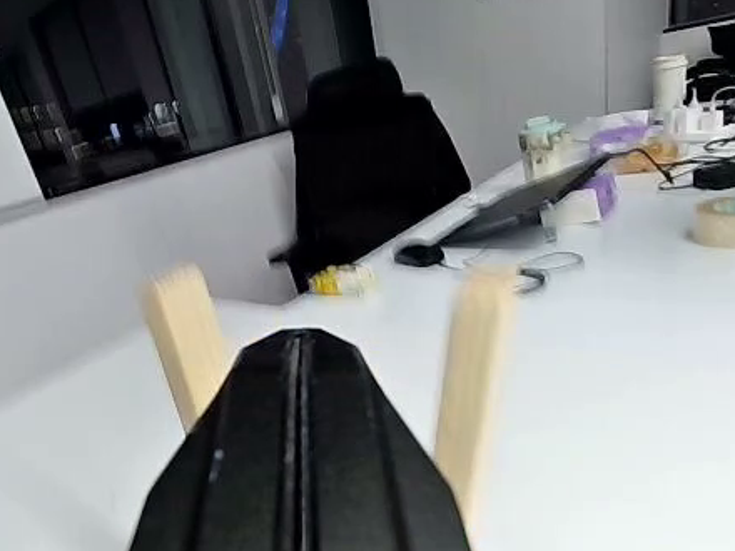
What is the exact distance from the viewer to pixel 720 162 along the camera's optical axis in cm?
103.8

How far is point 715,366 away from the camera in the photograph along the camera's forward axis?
0.49m

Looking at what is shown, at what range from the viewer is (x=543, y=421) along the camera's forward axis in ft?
1.51

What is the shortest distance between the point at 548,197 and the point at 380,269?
0.30 meters

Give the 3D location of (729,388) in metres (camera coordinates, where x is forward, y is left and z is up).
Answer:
(0.462, -0.307, -0.098)

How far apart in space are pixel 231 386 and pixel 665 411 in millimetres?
471

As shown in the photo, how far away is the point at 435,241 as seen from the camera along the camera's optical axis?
97.9cm

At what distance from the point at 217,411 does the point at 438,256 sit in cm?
82.5

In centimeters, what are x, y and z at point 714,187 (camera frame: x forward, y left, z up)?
(97.9, -60.8, 15.1)

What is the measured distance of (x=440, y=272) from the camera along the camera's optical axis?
2.807 ft

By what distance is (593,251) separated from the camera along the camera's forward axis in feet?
2.69

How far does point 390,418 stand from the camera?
0.07m

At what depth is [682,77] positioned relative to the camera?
5.101 feet

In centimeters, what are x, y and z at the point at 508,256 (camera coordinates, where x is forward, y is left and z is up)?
(85.7, -22.7, 3.0)

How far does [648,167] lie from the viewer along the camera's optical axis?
114.9 cm
